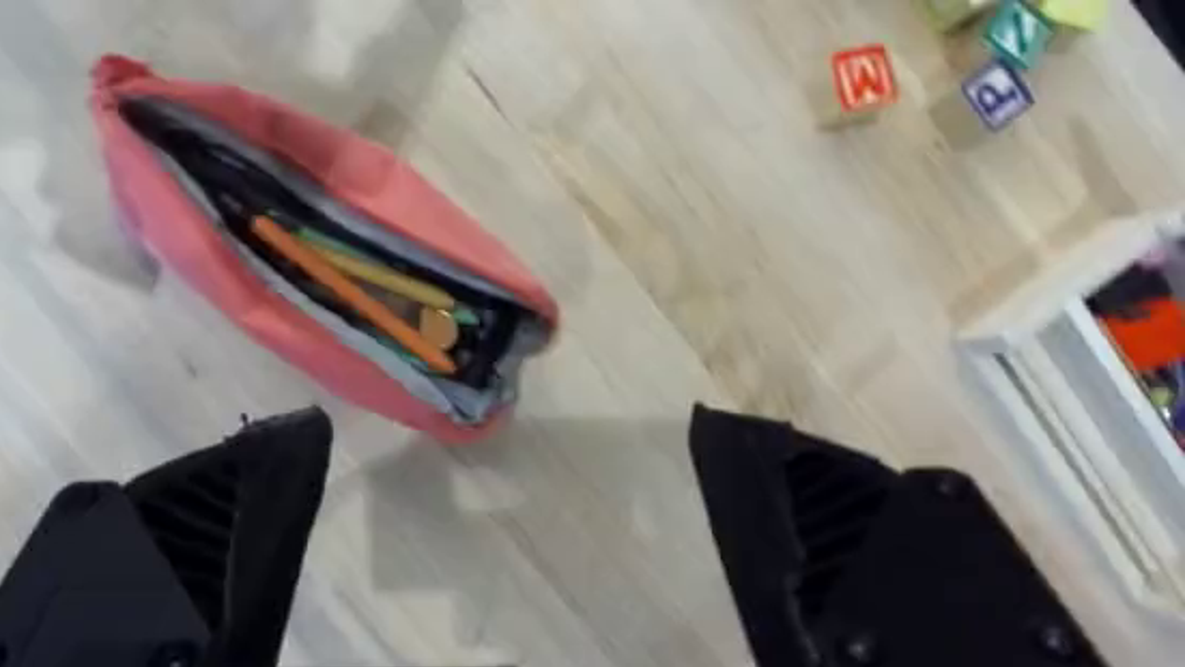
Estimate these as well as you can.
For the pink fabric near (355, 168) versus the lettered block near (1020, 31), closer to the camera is the pink fabric.
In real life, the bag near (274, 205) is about 0.222 meters long.
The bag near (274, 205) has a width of 0.098 meters.
